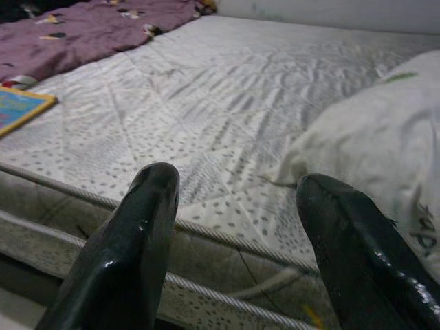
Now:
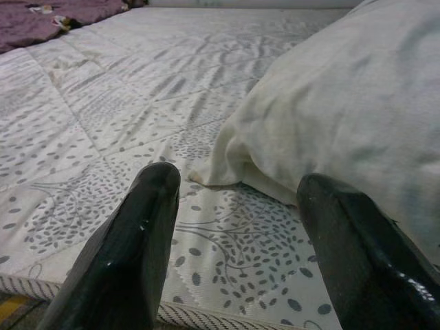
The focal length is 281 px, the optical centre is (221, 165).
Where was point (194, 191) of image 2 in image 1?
[263, 184]
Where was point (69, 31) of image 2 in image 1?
[154, 37]
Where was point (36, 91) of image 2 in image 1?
[145, 95]
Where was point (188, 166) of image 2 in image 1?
[259, 167]
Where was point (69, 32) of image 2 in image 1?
[154, 39]
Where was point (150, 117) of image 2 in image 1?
[230, 128]
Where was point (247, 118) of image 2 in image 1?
[308, 146]
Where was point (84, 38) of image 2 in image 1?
[167, 46]
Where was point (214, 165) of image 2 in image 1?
[280, 171]
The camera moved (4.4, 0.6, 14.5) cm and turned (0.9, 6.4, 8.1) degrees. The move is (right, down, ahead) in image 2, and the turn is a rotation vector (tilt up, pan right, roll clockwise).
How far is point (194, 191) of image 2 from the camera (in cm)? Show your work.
In image 1: (263, 184)
Lens distortion: small
Without the rotation = (263, 184) rotated by (-0.9, -6.4, -8.1) degrees = (234, 184)
Shift in x = 234 - 194 = 40 px
Pixels from centre = 234 - 221 = 13 px
Depth = (focal length * move right - pixels from centre * move ahead) / shift = (281 * 4.4 - 13 * 14.5) / 40 = (1236.4 - 188.5) / 40 = 1047.9 / 40 = 26.2 cm
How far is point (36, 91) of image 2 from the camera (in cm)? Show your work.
In image 1: (145, 95)
Lens distortion: small
Without the rotation = (145, 95) rotated by (-0.9, -6.4, -8.1) degrees = (101, 111)
Shift in x = 101 - 36 = 65 px
Pixels from centre = 101 - 221 = -120 px
Depth = (focal length * move right - pixels from centre * move ahead) / shift = (281 * 4.4 - (-120) * 14.5) / 65 = (1236.4 - (-1740)) / 65 = 2976.4 / 65 = 45.8 cm
